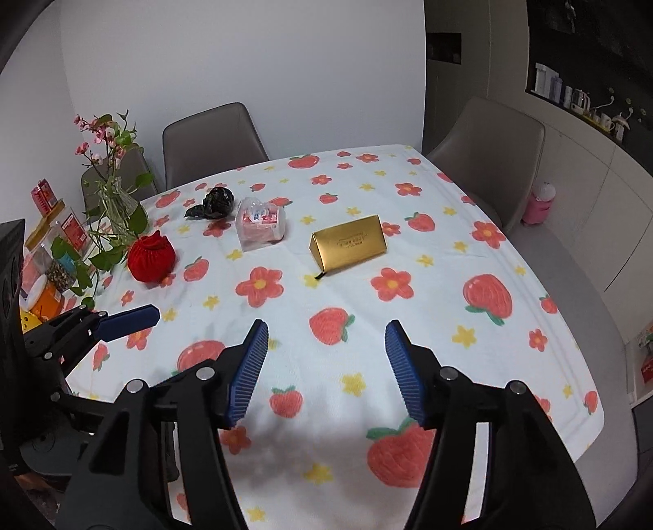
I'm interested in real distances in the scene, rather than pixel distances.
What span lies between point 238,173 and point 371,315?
1.651 ft

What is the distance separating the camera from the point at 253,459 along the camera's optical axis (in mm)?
182

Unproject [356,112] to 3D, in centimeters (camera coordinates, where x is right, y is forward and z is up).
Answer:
(14.4, 100.3, 69.1)

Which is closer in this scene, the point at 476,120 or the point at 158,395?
the point at 158,395

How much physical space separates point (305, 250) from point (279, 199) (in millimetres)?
159

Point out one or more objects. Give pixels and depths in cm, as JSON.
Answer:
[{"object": "crumpled black bag", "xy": [214, 204], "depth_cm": 42.3}, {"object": "red cloth pouch", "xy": [152, 257], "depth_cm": 32.6}, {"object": "gold box", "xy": [349, 243], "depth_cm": 32.6}]

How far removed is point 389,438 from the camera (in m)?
0.190

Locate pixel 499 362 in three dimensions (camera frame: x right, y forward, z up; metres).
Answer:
(0.200, 0.221, -0.115)

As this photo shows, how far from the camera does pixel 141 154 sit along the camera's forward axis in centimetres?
79.3

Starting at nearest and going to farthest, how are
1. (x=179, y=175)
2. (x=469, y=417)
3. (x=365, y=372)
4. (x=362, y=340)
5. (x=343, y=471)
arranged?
(x=469, y=417) → (x=343, y=471) → (x=365, y=372) → (x=362, y=340) → (x=179, y=175)

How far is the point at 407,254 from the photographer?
34.8 centimetres

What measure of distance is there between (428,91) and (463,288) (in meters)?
3.168

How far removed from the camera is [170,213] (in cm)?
50.2

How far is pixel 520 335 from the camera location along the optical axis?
23.6 centimetres

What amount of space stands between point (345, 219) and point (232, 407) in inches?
14.66

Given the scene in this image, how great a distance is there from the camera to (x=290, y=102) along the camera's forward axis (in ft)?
2.995

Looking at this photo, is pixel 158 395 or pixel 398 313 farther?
pixel 398 313

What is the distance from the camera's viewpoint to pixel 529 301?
0.871ft
